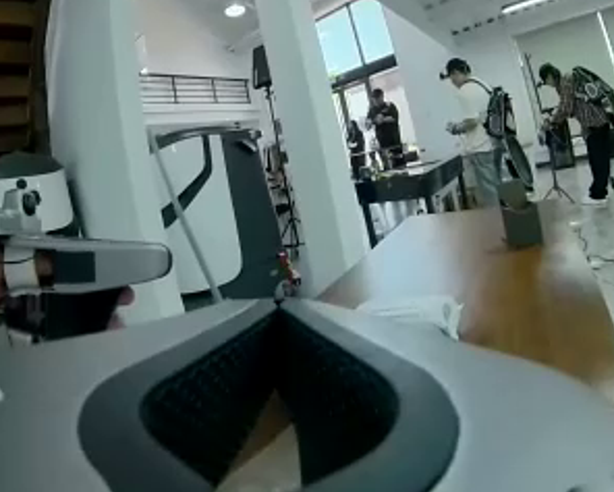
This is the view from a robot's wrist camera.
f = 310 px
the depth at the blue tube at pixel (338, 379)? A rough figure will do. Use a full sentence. I can't see the blue tube here.
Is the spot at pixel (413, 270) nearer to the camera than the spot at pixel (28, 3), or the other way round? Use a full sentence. In the comparison between the spot at pixel (28, 3) and the spot at pixel (413, 270), the closer to the camera is the spot at pixel (413, 270).
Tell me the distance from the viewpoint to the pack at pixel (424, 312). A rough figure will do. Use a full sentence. From where the picture was taken, the pack at pixel (424, 312) is about 521 mm away.
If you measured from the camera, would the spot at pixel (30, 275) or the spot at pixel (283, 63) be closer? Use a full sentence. Comparing how far the spot at pixel (30, 275) and the spot at pixel (283, 63) are from the camera, the nearer is the spot at pixel (30, 275).
